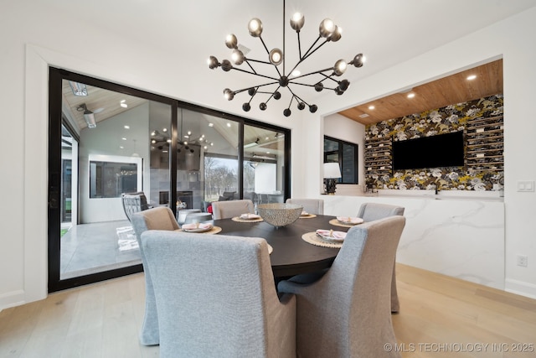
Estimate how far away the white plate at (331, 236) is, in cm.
131.6
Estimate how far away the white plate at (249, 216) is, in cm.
203.7
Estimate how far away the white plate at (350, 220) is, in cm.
175.9
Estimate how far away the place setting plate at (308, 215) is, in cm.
220.9
